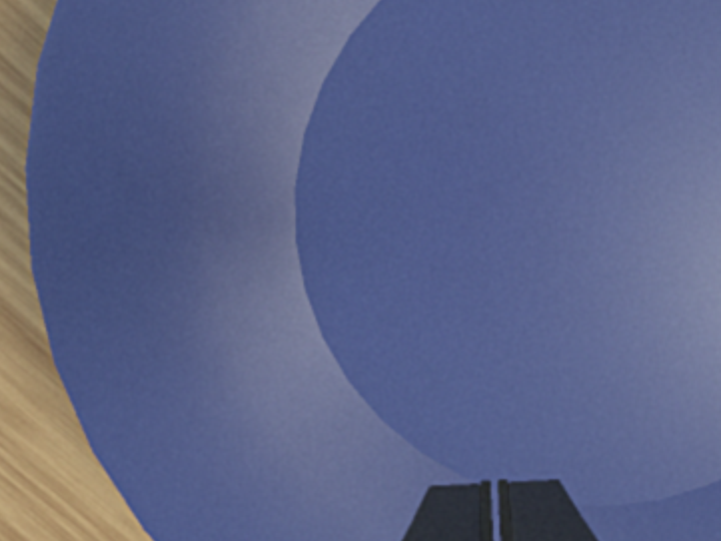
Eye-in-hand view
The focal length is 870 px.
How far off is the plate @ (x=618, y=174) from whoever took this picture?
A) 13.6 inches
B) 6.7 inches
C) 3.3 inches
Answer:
B)
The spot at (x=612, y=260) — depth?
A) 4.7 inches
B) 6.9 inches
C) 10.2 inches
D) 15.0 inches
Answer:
B)
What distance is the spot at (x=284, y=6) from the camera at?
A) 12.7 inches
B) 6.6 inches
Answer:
B)
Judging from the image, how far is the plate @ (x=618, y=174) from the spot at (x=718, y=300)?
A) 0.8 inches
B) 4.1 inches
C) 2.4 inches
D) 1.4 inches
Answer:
D)
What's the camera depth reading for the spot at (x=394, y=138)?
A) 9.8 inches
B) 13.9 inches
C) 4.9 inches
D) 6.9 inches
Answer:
D)
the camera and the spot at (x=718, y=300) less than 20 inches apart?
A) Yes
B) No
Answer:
A)
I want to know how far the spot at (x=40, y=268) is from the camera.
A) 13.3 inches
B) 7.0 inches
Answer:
B)
